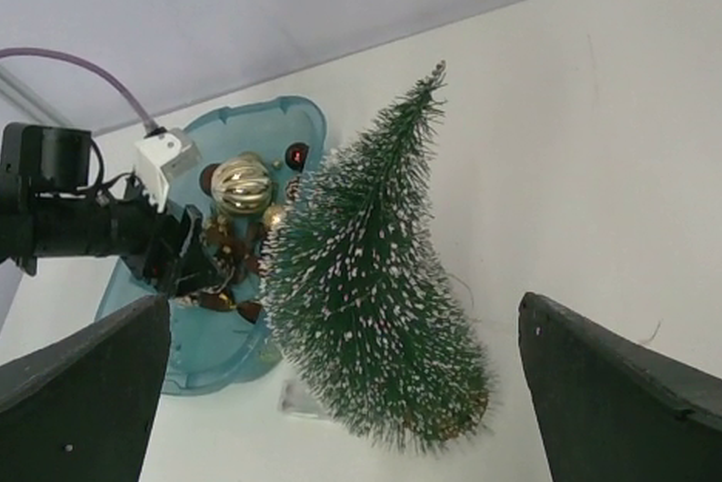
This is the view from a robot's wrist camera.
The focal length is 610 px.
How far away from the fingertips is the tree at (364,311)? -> My estimate: 117 millimeters.
